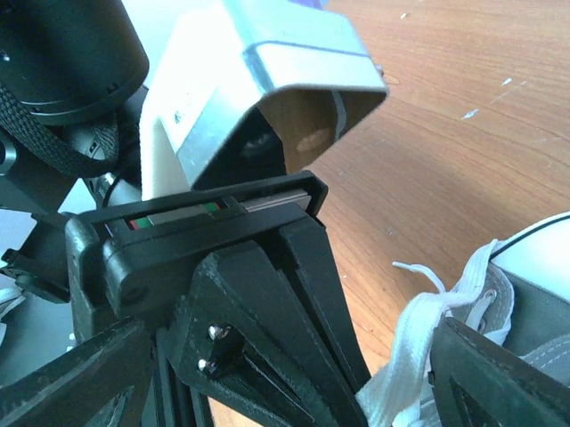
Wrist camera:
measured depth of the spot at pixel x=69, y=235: 96 millimetres
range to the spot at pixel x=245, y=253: 104 millimetres
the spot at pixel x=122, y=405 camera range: 80 millimetres
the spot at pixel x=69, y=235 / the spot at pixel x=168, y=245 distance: 27 millimetres
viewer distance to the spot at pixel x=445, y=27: 371 millimetres
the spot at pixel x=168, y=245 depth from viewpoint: 97 millimetres
